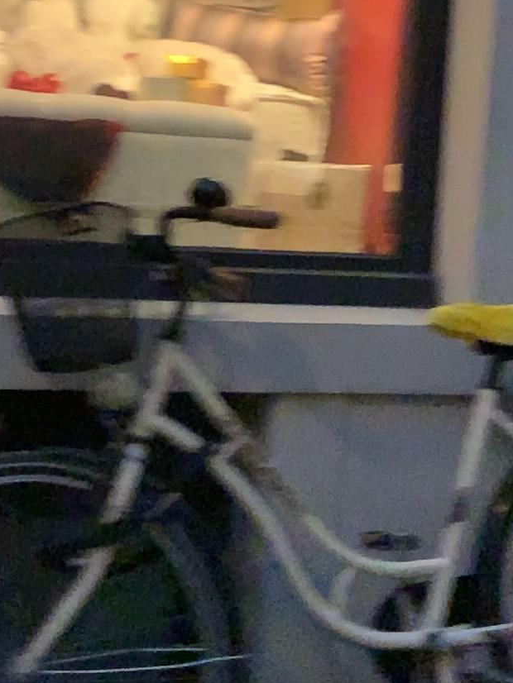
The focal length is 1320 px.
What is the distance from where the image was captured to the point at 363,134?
118 inches

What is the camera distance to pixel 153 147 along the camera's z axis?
2.88 meters

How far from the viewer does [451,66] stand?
2.80 m

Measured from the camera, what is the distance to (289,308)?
269 centimetres

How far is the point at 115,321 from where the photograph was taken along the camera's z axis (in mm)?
2376

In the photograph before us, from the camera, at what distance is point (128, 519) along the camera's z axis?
9.17 ft

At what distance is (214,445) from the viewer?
2439mm

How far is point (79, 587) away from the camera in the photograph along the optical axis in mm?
2663
